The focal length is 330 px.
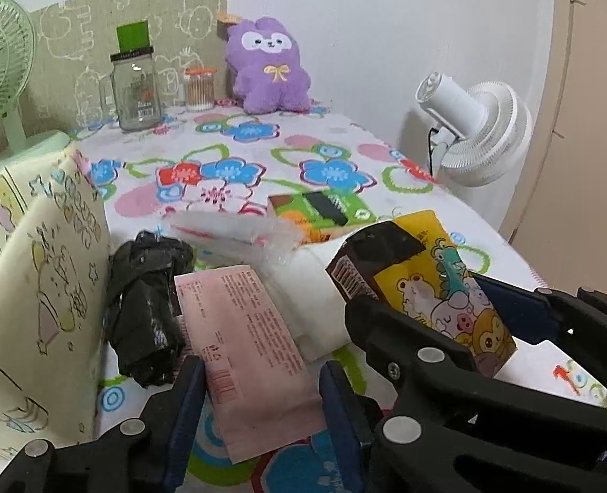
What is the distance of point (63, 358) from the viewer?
10.7 centimetres

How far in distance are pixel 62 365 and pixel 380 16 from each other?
2.771 ft

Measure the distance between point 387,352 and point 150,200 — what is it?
281mm

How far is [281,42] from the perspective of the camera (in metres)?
0.525

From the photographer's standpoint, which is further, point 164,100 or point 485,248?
point 164,100

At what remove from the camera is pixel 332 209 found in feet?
0.811

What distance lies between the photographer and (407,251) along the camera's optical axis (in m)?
0.119

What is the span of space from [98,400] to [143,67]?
1.601 feet

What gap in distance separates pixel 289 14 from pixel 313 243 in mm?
592

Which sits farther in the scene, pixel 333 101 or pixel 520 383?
pixel 333 101

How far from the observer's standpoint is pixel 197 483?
114mm

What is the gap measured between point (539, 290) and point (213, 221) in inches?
7.28

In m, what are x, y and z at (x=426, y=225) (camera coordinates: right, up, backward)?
(0.049, 0.009, -0.126)

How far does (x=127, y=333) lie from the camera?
0.495 ft

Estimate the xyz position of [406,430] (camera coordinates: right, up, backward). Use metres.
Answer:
(0.020, -0.033, -0.053)

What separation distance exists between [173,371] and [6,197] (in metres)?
0.163

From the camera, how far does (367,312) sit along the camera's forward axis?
0.349ft

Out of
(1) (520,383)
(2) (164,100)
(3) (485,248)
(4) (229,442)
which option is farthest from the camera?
(2) (164,100)

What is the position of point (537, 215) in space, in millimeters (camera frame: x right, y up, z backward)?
(895, 143, -1022)

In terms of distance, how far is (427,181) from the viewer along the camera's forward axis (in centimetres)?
36.7

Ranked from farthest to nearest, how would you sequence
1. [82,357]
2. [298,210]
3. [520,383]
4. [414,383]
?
[298,210]
[520,383]
[82,357]
[414,383]

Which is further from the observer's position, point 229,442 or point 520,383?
point 520,383

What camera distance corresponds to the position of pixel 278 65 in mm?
515
